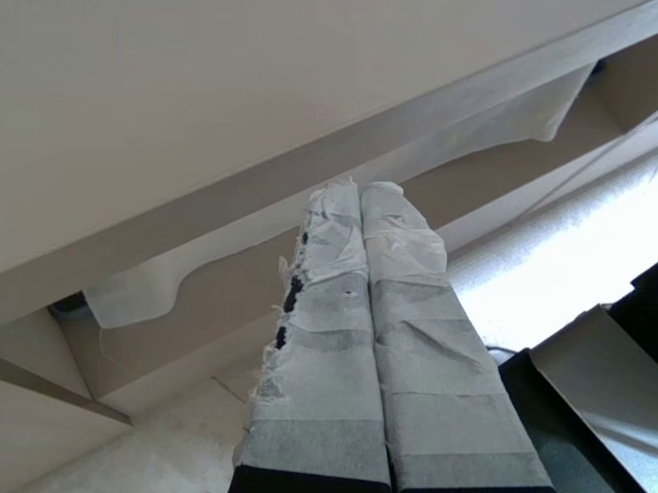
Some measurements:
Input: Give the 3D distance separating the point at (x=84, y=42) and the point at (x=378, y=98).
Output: 0.110 meters
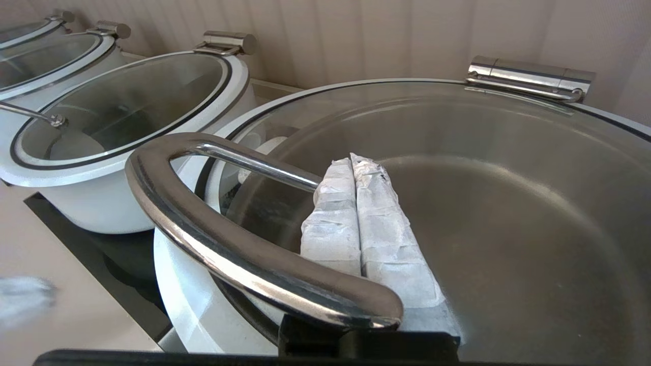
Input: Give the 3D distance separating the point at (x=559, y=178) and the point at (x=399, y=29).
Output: 0.271 meters
